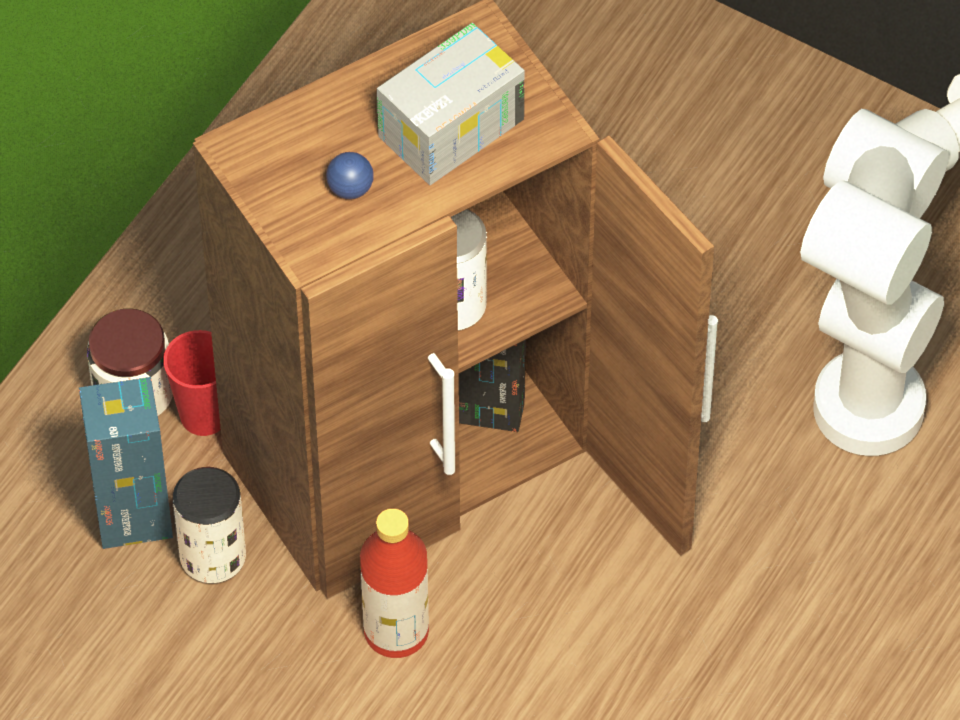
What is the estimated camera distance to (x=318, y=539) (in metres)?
4.254

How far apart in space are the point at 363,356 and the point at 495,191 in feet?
0.662

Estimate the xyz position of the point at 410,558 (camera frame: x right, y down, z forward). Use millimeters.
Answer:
(-66, 190, 4170)

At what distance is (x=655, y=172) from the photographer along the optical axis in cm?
461.9

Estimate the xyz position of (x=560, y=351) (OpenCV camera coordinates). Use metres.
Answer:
(0.080, -0.008, 4.341)

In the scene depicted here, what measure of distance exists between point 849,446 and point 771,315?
0.184 metres

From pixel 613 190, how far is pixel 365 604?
0.515m

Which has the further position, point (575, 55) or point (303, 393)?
point (575, 55)

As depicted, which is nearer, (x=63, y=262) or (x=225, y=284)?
(x=225, y=284)

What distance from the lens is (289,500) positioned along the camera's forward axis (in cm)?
426.7

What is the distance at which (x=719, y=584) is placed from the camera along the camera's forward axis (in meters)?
4.343

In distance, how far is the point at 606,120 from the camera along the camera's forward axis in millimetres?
4656

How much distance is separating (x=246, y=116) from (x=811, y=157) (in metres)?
0.848

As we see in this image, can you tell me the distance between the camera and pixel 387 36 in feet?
15.480

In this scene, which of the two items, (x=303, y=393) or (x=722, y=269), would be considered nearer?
(x=303, y=393)

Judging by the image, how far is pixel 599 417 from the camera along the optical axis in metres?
4.344

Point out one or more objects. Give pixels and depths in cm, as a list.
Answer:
- jar (130,351): 437.5 cm
- box (451,103): 390.9 cm

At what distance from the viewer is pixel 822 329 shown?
431.0 centimetres
